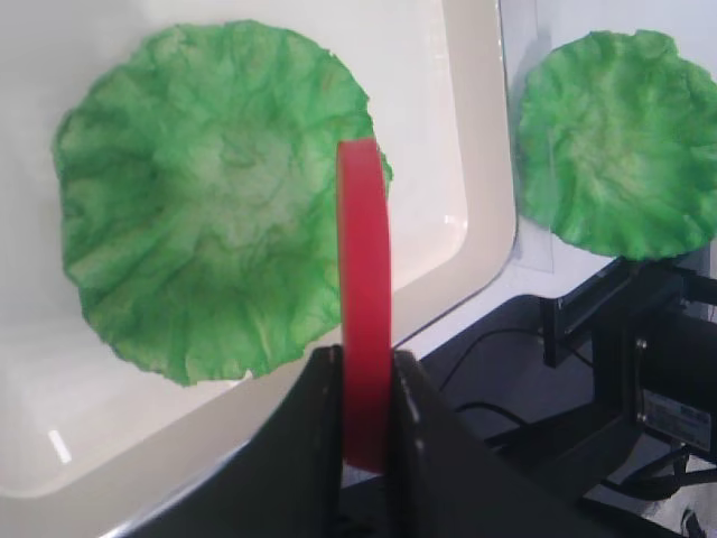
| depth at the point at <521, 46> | 288 mm |
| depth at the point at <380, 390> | 101 mm |
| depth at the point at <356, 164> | 110 mm |
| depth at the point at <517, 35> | 286 mm |
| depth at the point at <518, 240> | 318 mm |
